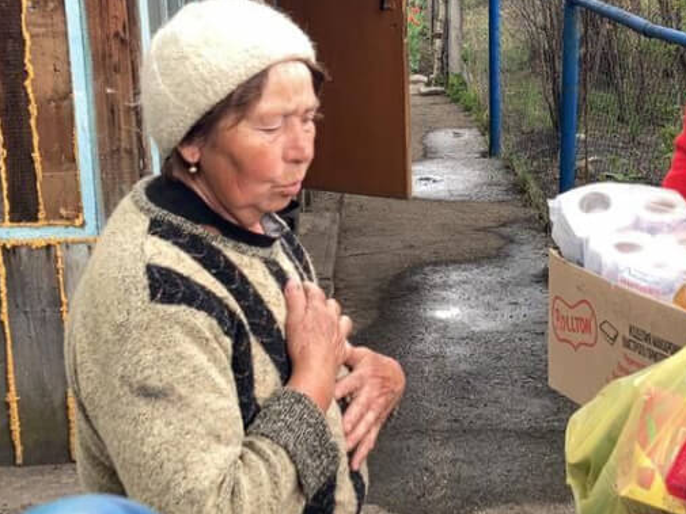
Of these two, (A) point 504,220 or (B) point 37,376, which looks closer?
(B) point 37,376

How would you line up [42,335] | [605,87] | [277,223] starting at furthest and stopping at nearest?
[605,87] > [42,335] > [277,223]

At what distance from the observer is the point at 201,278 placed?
1.78 meters

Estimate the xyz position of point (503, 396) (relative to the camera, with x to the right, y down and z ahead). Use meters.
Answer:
(0.65, 0.56, 5.16)

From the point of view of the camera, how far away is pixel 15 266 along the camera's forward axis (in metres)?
4.37

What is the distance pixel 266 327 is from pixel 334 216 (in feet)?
20.3

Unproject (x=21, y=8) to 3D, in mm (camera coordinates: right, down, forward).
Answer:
(-1003, -782, 4134)

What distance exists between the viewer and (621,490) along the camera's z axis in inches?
65.1

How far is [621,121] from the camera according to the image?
21.6ft

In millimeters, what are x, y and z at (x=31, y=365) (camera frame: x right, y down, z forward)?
(-1036, 362, 4476)

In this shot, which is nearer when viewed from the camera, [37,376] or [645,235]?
[645,235]

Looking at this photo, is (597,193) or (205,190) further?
(597,193)

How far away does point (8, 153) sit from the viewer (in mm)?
4266

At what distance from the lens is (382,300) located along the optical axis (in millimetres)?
6467

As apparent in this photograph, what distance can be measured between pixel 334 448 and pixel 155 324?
0.33 meters

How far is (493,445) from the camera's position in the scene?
4691 millimetres

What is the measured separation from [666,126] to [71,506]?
562 centimetres

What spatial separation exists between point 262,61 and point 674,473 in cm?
80

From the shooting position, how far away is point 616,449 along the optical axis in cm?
171

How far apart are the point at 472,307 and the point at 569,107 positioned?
1.09 m

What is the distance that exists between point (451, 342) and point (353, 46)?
2248mm

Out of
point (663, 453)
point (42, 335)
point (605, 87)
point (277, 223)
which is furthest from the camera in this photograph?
point (605, 87)

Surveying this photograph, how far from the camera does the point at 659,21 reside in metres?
7.88
